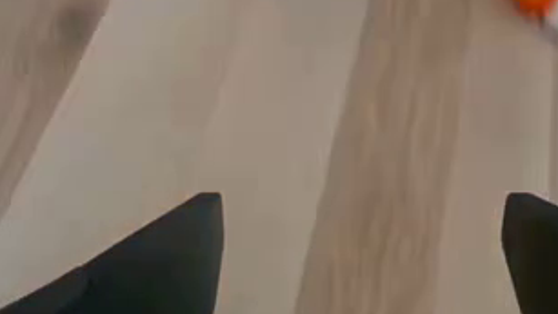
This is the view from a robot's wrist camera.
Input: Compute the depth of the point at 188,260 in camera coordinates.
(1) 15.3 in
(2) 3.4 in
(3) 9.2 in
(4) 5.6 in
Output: (2)
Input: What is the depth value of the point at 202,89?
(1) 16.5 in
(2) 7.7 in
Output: (2)
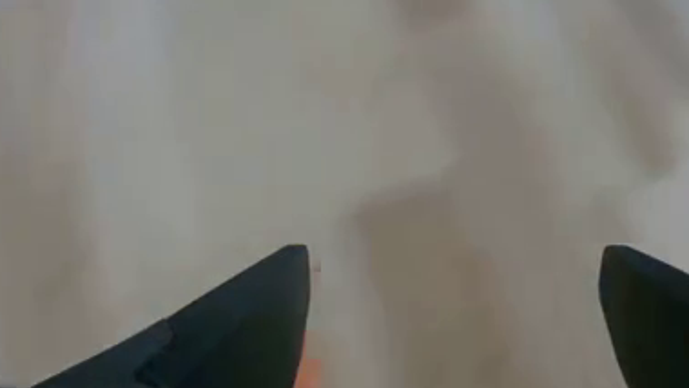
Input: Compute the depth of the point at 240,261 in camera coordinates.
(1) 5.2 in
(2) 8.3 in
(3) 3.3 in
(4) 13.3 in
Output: (2)
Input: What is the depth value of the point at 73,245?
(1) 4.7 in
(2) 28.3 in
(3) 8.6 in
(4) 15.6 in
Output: (3)
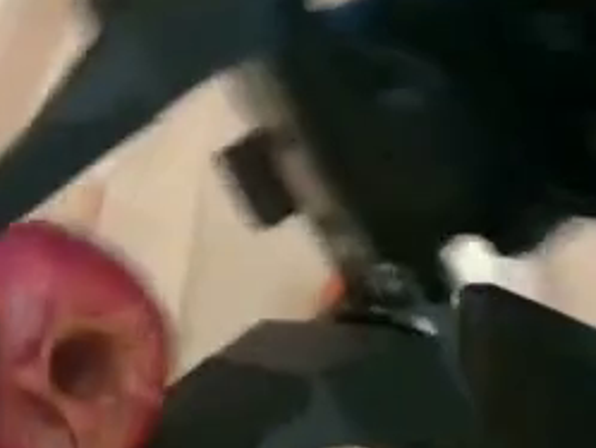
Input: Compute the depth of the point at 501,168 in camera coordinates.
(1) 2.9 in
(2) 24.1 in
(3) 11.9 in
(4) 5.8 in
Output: (4)
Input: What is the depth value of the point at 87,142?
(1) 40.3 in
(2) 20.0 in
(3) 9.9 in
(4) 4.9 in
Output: (4)
